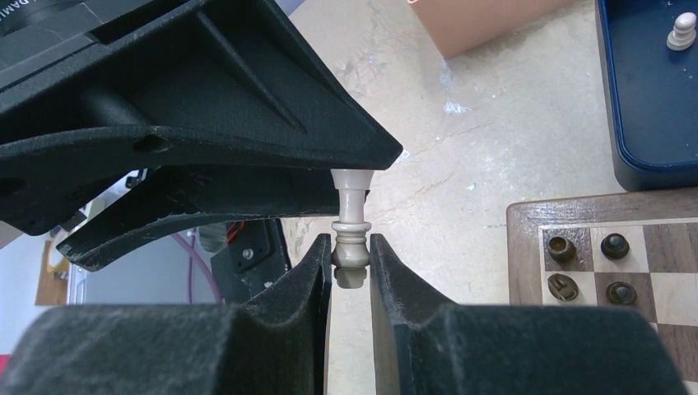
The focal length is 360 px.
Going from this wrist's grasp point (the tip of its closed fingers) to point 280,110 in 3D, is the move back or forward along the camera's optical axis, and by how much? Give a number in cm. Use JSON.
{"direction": "back", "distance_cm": 3.3}

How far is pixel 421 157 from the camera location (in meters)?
0.367

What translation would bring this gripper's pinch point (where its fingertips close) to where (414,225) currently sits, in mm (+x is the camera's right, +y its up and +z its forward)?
(59, -6, 204)

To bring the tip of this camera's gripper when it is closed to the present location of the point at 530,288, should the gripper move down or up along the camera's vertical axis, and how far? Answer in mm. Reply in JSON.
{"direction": "down", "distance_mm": 47}

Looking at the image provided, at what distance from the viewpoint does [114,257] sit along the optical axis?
5.79 inches

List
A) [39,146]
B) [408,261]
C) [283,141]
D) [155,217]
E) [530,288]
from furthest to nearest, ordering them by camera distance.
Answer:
[408,261], [530,288], [155,217], [283,141], [39,146]

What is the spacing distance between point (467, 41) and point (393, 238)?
211 mm

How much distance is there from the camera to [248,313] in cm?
4.0

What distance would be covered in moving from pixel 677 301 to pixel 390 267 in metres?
0.220

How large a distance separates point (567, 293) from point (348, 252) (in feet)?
0.595

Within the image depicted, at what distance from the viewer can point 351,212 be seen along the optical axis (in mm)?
141

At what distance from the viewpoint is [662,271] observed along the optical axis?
221 millimetres

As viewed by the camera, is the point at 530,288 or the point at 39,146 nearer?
the point at 39,146

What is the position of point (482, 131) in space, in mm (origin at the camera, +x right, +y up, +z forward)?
(120, 68, 337)

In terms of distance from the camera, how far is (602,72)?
0.285 m

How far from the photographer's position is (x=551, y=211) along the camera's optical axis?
265 millimetres

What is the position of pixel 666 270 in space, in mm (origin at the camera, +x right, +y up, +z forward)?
(194, -42, 220)

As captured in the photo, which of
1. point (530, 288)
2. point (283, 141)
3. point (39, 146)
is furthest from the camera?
point (530, 288)

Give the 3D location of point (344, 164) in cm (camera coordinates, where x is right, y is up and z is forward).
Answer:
(-0.4, 1.3, 12.2)

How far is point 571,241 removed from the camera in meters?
0.253

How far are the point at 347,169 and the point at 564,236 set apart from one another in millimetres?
191

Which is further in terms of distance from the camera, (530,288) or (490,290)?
(490,290)

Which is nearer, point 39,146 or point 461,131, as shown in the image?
point 39,146

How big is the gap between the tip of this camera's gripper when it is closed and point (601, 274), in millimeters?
192

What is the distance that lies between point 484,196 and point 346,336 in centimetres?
19.4

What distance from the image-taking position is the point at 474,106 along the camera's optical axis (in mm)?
349

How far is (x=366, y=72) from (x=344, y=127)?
13.55 inches
